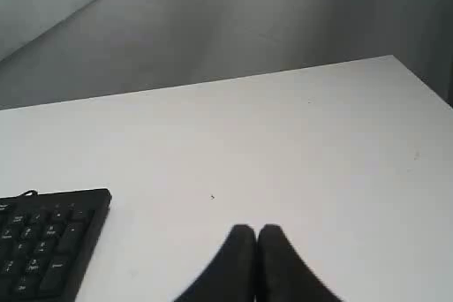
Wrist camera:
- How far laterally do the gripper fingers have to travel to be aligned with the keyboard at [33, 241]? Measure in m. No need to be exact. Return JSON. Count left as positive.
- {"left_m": 0.17}
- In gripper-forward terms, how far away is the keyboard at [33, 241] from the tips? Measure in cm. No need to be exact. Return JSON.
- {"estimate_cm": 20}
